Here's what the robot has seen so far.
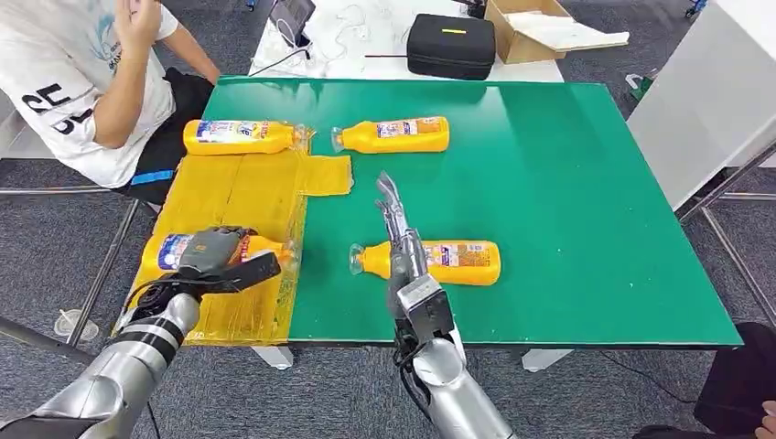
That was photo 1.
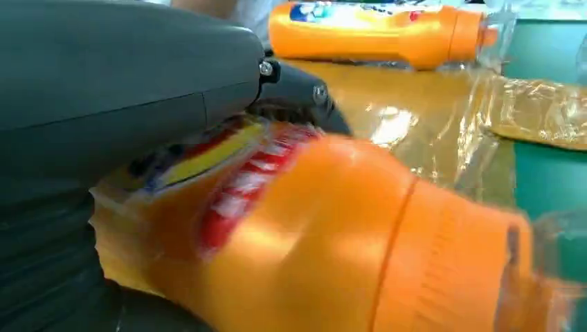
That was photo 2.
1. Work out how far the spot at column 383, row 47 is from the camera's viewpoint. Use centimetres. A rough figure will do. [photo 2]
32 cm
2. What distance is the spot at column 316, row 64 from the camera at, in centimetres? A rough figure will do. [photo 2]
36 cm
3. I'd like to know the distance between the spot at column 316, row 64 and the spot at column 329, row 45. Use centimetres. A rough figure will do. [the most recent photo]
3 cm
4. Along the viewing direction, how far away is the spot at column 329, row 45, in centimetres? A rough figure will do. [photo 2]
34 cm
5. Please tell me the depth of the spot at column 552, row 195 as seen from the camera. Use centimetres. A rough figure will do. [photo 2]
18 cm
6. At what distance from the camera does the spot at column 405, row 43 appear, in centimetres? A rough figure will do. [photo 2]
30 cm
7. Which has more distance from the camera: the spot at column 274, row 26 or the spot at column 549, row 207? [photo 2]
The spot at column 274, row 26
